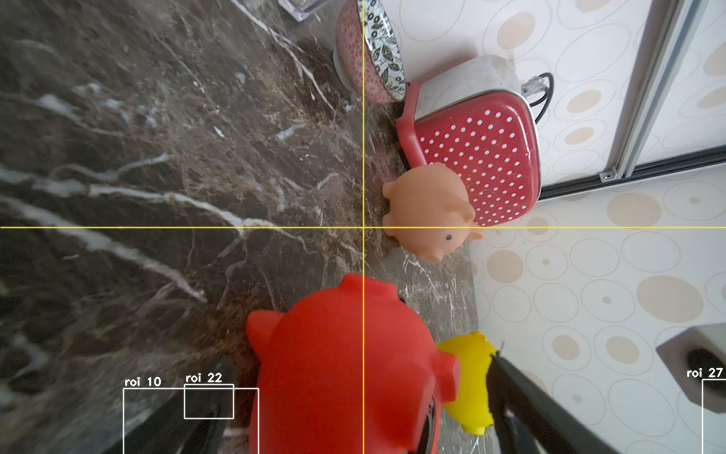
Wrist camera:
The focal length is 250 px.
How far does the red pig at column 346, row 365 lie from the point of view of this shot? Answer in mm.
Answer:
106
